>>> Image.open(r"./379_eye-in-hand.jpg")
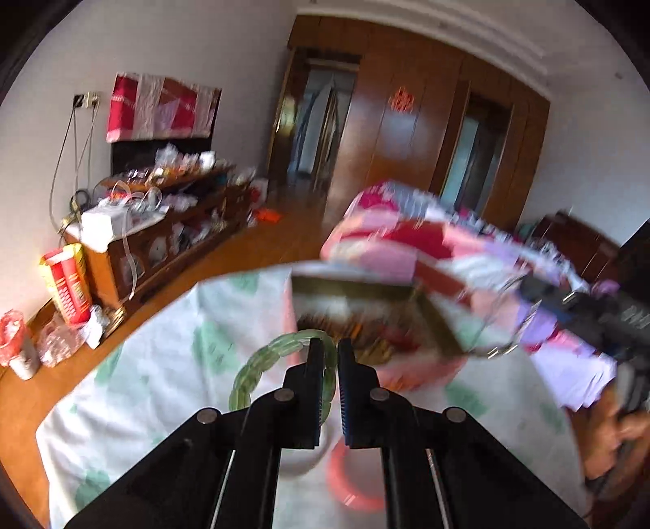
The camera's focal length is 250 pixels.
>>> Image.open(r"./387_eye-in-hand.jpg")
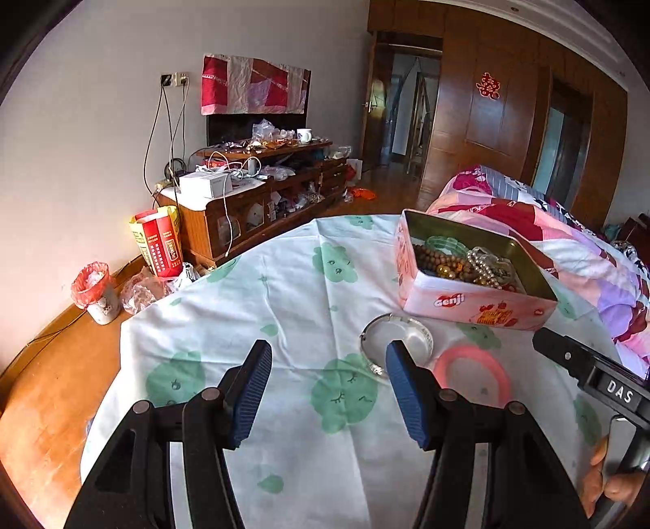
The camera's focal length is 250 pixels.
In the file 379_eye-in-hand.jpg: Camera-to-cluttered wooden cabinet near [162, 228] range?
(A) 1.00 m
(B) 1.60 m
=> A
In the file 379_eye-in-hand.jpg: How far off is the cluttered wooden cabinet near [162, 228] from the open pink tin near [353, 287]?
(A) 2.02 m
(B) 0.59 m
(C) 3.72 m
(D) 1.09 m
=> D
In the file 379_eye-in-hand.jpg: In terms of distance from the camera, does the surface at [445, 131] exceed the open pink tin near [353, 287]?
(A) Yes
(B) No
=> A
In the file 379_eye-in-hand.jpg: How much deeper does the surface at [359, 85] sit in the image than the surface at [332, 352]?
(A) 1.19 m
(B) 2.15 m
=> B
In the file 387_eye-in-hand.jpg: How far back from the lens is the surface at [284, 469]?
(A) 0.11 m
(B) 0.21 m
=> A
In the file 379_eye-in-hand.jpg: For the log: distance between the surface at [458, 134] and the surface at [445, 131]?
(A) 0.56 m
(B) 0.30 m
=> B
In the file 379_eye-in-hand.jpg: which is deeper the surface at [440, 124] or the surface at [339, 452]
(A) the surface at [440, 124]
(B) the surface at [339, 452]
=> A
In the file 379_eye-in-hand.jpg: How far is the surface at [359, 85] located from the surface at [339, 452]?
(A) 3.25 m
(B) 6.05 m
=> A
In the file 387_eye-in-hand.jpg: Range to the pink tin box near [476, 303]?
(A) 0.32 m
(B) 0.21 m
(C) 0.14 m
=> B
